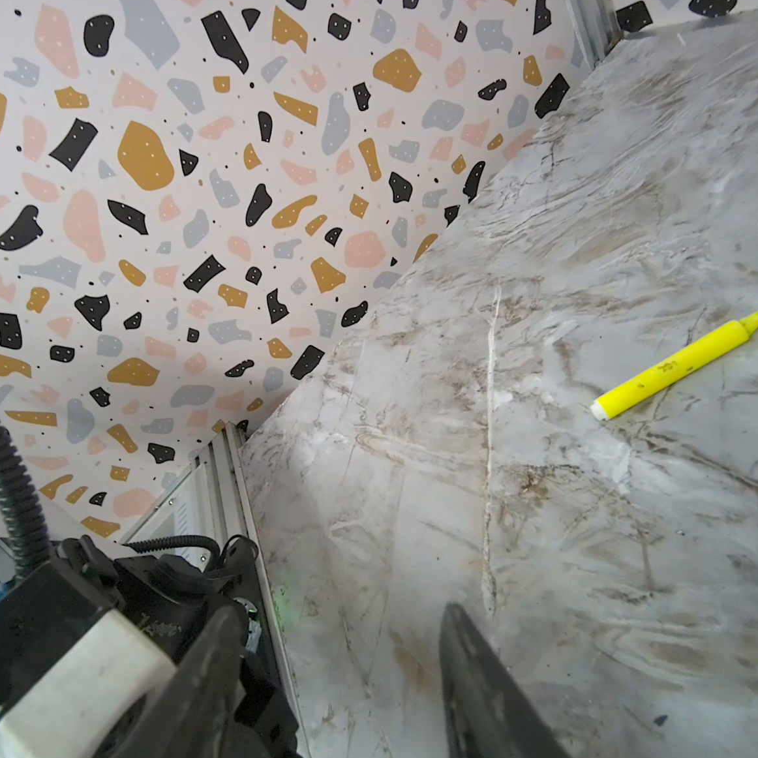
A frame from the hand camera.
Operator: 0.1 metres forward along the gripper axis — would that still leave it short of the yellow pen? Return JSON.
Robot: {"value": true}
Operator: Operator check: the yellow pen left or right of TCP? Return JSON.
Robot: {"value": "right"}
